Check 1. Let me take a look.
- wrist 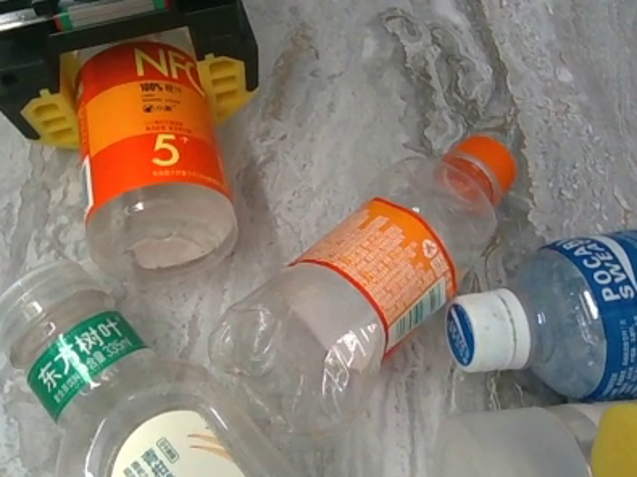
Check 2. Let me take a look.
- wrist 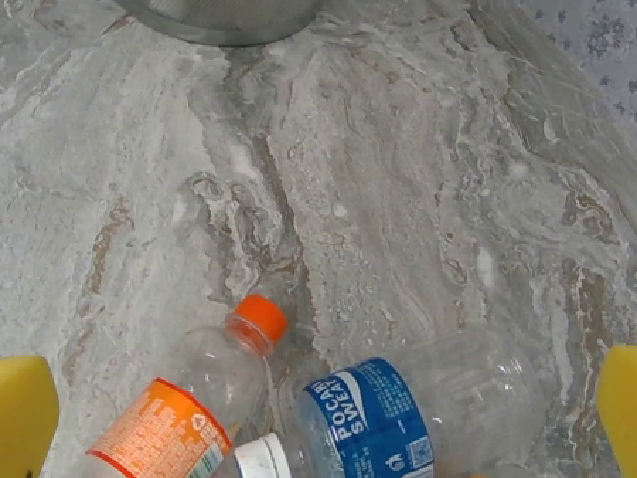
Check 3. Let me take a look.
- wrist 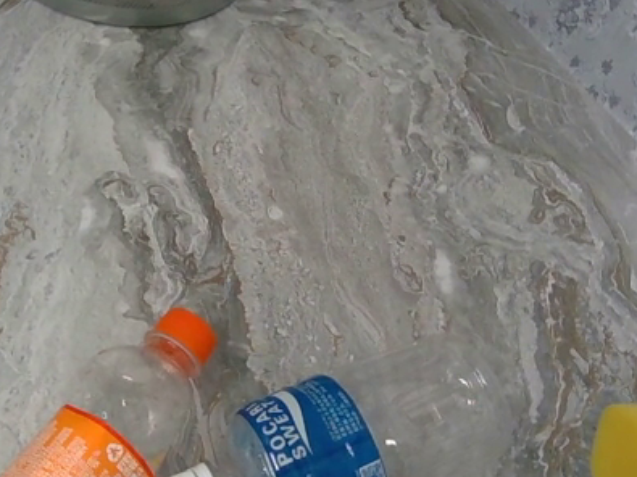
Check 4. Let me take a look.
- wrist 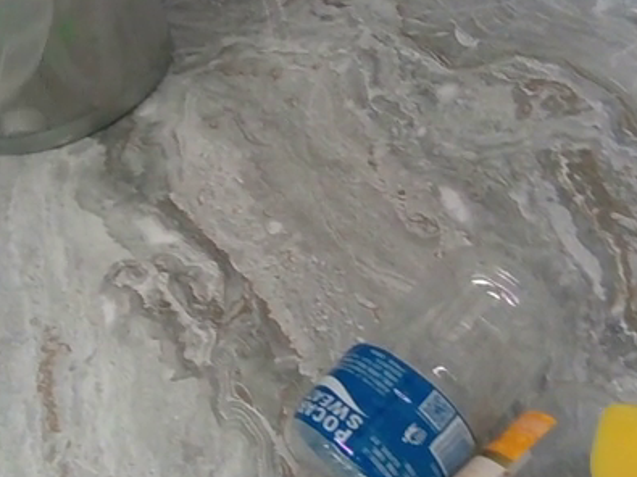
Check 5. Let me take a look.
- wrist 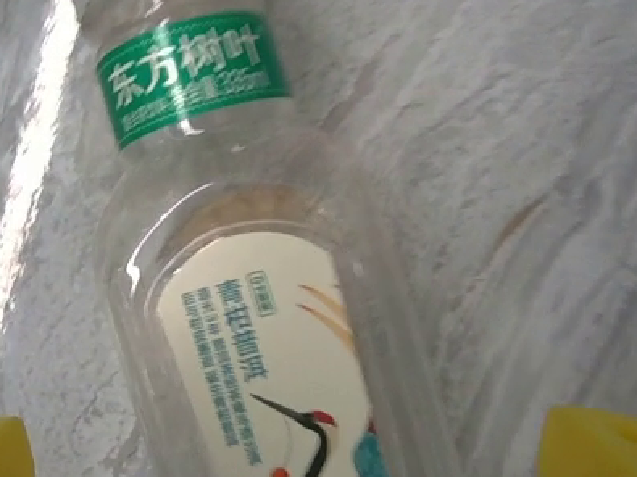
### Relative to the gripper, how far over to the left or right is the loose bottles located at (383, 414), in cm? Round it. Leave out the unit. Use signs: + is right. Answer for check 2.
+3

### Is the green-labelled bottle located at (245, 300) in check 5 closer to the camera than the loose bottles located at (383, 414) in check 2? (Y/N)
Y.

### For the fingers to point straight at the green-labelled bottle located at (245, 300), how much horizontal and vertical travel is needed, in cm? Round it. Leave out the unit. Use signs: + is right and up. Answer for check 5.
-1, +1

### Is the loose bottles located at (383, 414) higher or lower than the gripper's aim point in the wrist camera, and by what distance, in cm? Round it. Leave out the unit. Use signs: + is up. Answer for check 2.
-15

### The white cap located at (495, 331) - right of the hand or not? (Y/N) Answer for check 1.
Y.

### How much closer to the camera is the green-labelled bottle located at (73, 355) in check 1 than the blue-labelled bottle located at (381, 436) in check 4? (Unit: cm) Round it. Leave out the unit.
4

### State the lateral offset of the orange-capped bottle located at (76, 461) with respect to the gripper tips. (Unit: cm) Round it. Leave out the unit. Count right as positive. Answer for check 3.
-8

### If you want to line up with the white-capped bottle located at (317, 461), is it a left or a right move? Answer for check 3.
right

